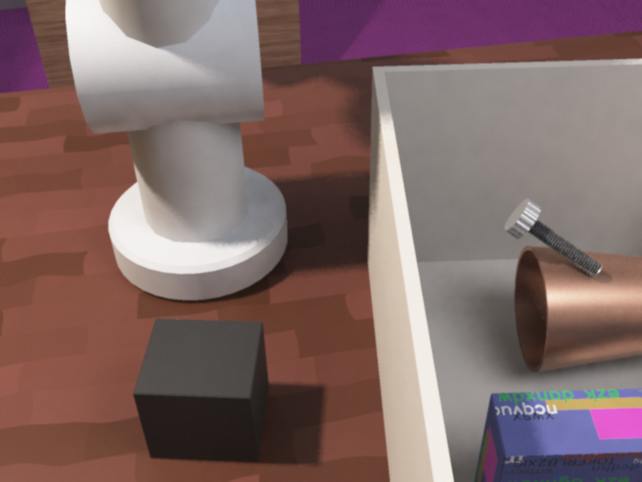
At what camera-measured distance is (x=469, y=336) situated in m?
0.568

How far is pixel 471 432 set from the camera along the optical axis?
50.7 cm

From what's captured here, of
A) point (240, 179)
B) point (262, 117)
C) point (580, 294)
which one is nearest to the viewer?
point (580, 294)

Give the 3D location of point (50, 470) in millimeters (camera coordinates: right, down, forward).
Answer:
(-166, 141, 496)

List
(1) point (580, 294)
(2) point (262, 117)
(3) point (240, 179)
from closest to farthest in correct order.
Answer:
1. (1) point (580, 294)
2. (2) point (262, 117)
3. (3) point (240, 179)

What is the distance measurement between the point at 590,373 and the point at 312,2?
2.454 m

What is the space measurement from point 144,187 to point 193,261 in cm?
6.5

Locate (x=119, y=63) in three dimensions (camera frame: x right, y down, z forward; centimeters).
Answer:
(-12.3, -10.8, 49.1)

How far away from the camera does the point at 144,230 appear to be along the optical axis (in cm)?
61.3

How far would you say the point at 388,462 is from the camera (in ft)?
1.612

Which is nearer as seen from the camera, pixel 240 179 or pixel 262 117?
pixel 262 117

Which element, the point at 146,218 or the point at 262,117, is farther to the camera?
the point at 146,218

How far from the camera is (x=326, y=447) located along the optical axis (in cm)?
50.5

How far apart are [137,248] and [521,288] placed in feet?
0.920

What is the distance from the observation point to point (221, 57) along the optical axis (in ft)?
1.626

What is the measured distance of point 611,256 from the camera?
1.700 feet

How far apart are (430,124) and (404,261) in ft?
0.622

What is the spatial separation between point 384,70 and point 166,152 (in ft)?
0.516

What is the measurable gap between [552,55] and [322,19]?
1.915 metres

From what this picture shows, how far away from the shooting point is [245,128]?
2.568ft

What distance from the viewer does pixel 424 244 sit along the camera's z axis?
616 millimetres

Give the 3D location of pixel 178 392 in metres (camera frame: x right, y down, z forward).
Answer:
(-0.081, 0.086, 0.459)

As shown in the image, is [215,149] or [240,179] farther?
[240,179]
